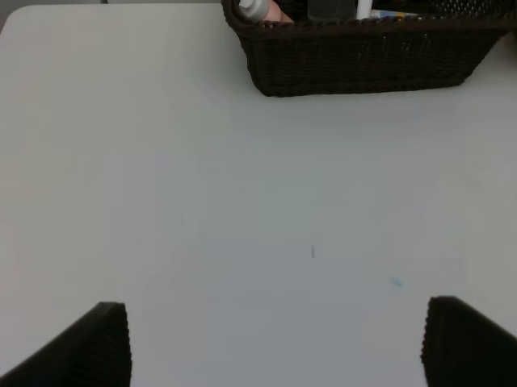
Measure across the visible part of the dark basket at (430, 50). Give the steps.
Real size ≈ 22.7 cm
Edges: (243, 48), (490, 48)
Apparent size = 490 − 243 = 247 px
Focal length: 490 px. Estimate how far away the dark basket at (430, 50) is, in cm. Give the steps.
Depth = focal length × real size ÷ apparent size = 490 × 22.7 ÷ 247 = 45.0 cm
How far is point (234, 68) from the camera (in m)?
0.570
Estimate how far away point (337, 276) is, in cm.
41.2
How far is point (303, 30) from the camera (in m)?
0.415
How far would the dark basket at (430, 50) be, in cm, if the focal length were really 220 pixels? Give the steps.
Depth = focal length × real size ÷ apparent size = 220 × 22.7 ÷ 247 = 20.2 cm
